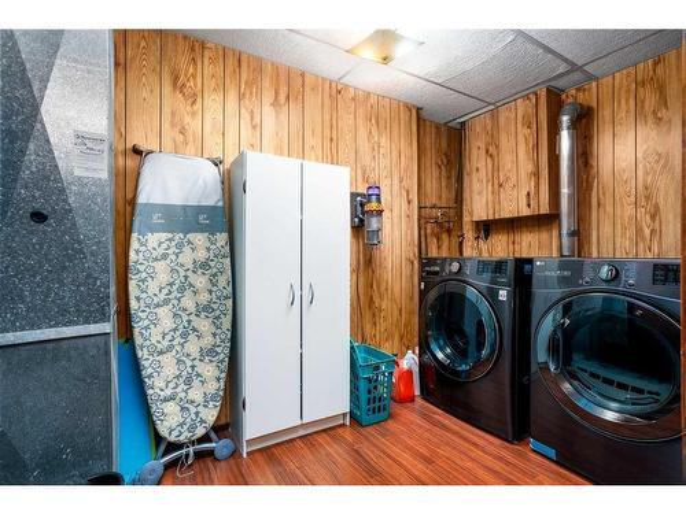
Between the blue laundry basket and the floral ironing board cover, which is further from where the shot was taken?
blue laundry basket
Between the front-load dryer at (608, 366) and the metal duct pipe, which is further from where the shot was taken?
metal duct pipe
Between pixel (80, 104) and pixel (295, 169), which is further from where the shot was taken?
pixel (295, 169)
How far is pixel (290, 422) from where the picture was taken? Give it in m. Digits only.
1.78
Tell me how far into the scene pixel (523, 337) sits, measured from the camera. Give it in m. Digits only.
1.81
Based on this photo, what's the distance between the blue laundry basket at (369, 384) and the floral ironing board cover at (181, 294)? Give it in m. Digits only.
1.01
